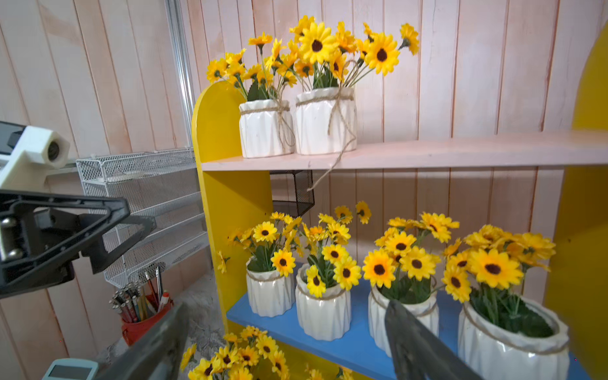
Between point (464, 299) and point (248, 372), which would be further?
point (248, 372)

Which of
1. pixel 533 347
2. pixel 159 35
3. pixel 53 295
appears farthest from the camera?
pixel 159 35

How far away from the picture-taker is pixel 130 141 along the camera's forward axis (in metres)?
0.599

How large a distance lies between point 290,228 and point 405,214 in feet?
1.166

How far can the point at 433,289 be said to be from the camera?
312mm

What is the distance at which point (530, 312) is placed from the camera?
28.2cm

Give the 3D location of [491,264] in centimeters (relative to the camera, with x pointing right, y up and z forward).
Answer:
(19.0, -7.0, 23.9)

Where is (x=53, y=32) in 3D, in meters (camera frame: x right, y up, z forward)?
(-0.571, 0.335, 0.457)

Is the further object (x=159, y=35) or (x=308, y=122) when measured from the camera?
(x=159, y=35)

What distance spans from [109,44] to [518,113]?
0.976 m

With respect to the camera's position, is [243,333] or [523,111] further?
[523,111]

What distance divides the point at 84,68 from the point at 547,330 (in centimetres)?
94.7

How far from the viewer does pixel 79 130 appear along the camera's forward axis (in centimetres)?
49.9

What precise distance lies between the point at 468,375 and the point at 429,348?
10 mm

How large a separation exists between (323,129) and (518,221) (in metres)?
0.497

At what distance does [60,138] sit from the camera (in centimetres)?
20.9

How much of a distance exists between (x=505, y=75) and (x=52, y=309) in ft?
3.507

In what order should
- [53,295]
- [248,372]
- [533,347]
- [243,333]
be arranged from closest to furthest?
[533,347] → [248,372] → [243,333] → [53,295]

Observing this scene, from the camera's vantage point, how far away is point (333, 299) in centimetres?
34.1

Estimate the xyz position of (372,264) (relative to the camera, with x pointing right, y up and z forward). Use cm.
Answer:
(8.0, -8.4, 27.0)

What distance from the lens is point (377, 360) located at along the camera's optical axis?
321 millimetres

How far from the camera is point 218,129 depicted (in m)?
0.372

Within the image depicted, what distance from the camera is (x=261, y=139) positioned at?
0.330 meters
